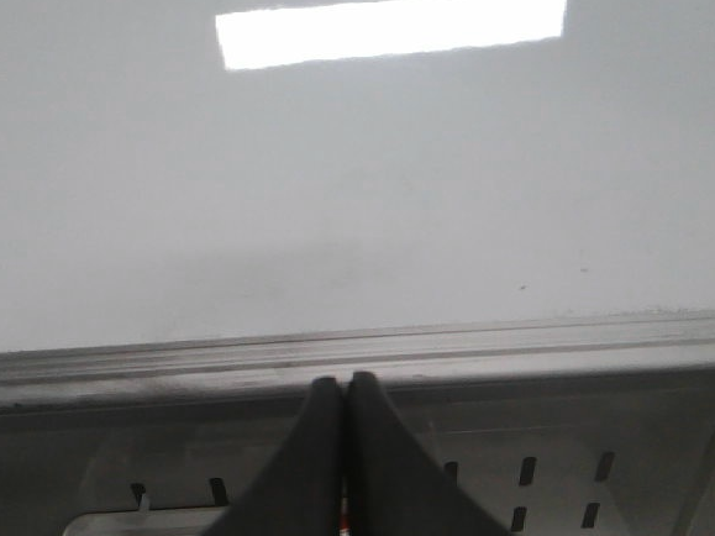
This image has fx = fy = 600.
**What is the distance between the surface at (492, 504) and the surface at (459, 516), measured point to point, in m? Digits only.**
0.292

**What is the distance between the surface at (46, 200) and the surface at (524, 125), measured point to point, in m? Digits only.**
0.174

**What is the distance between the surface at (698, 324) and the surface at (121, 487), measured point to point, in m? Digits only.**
0.277

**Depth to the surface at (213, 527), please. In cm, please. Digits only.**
6.8

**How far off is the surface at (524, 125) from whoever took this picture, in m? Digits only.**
0.220

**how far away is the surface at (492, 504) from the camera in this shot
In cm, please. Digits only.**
33.7

